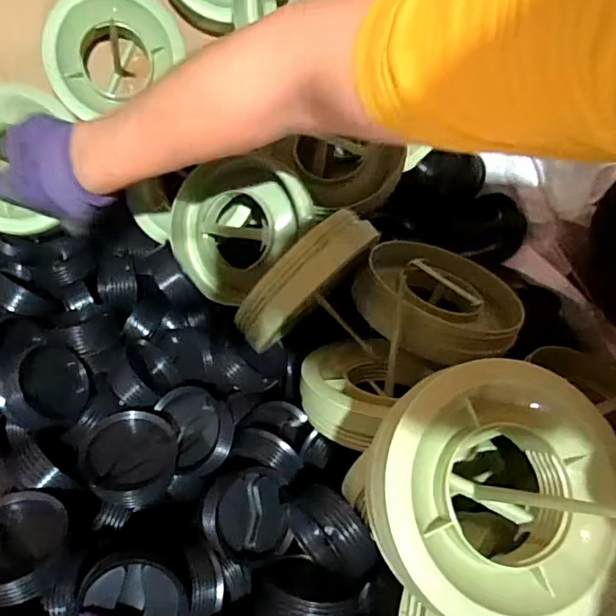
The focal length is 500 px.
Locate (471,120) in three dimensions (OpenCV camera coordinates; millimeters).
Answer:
(71, -82, 246)

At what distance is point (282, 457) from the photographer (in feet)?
1.285

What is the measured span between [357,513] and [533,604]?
0.361ft

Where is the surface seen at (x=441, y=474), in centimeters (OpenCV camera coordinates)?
(6.9, 8.8, 26.2)

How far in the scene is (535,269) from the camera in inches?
20.57

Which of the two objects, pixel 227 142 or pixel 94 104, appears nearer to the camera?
pixel 227 142

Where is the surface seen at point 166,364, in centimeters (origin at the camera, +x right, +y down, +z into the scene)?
(-13.0, 5.2, 44.3)

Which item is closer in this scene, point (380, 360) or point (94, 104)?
point (380, 360)

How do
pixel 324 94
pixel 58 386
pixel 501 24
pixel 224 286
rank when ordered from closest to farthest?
1. pixel 501 24
2. pixel 324 94
3. pixel 58 386
4. pixel 224 286

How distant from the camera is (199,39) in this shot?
571 millimetres

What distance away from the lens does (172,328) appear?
19.41 inches

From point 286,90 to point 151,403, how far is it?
24.8 cm

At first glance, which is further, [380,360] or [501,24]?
[380,360]

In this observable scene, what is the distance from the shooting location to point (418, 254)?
48.3 cm

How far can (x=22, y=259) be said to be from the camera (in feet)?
1.662

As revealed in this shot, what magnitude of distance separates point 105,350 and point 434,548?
311mm

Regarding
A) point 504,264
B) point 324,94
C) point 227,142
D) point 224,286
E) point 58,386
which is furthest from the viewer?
point 504,264

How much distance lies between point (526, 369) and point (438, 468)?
0.228 ft

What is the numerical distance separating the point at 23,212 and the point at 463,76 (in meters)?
0.407

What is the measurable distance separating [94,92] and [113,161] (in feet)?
0.573

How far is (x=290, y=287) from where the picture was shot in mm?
360

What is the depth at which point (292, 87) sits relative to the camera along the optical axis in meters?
0.301

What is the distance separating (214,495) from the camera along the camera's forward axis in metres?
0.364
